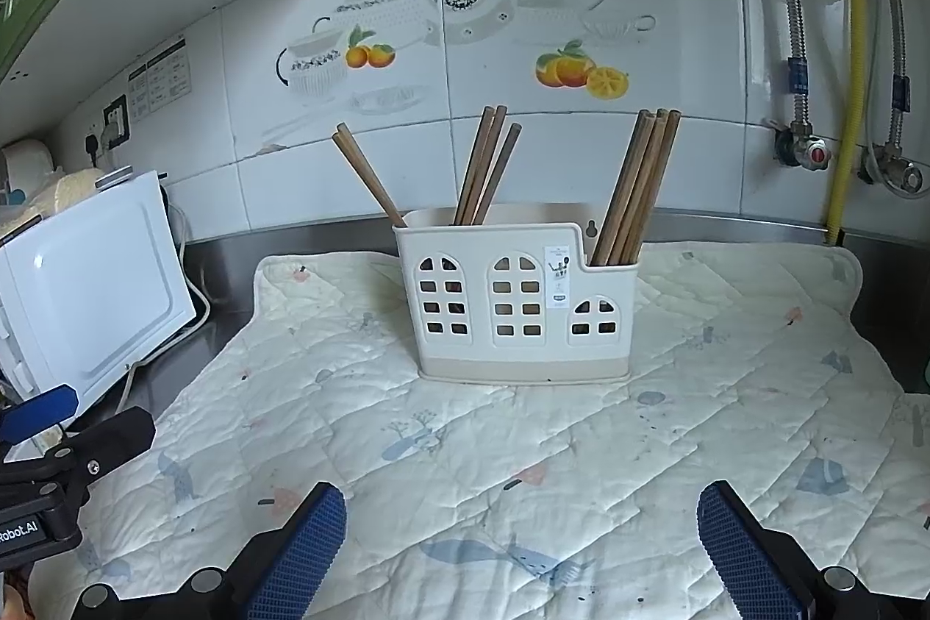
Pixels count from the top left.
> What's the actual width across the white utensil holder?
around 19 cm
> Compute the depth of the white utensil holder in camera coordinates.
around 36 cm
